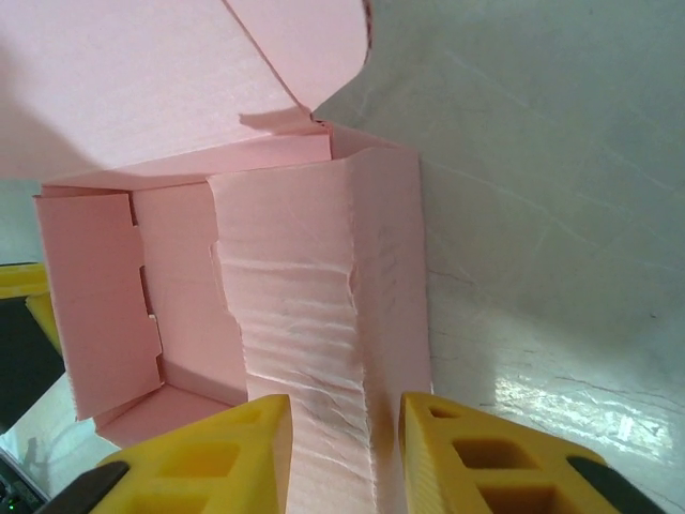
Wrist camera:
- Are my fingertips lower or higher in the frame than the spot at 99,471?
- The fingertips are higher in the frame.
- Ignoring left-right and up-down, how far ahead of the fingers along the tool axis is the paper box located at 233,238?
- Still 2.3cm.
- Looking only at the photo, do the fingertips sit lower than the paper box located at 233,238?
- Yes.
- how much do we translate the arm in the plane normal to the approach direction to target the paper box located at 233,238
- Jog 2.6cm left and 3.3cm up.
